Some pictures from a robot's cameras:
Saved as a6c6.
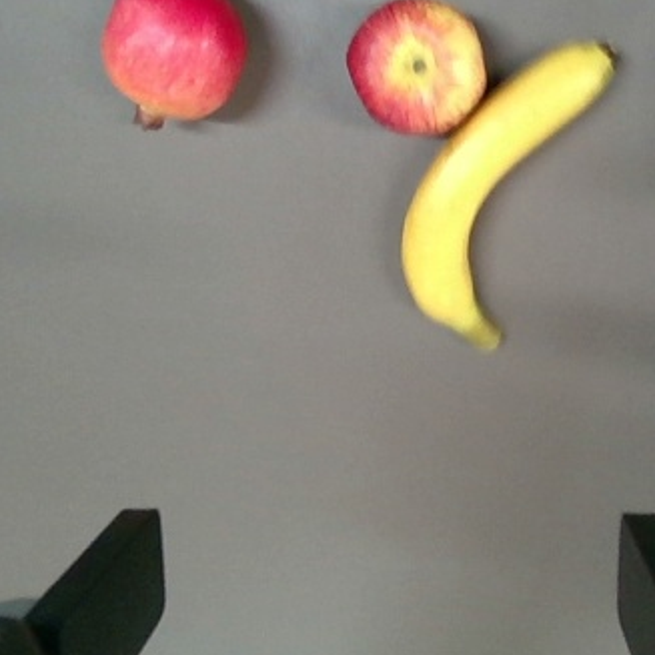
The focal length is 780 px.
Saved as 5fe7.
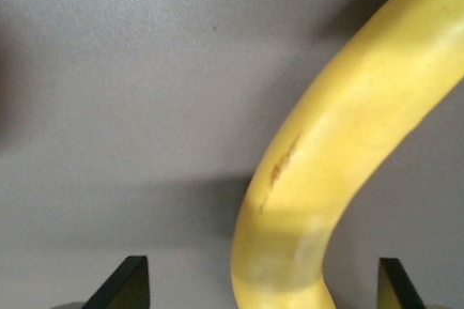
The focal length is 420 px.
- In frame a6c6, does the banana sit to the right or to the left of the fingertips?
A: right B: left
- A
